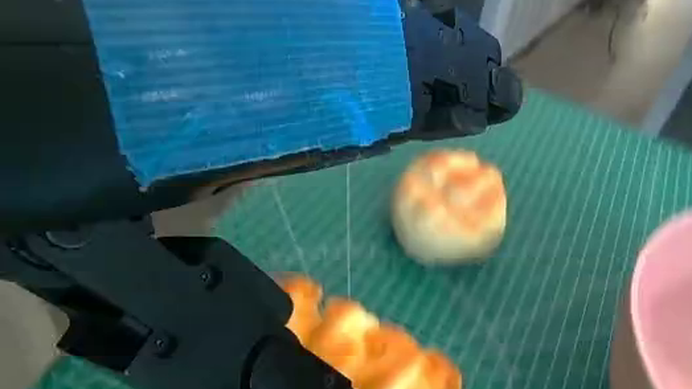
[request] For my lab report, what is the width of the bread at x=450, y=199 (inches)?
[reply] Roughly 2.8 inches.
